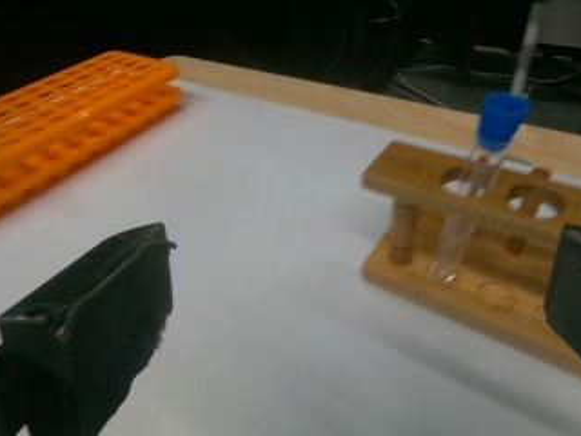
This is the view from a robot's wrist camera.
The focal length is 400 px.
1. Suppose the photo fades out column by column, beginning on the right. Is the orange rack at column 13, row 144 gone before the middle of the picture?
No.
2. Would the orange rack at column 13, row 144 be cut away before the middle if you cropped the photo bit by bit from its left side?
Yes.
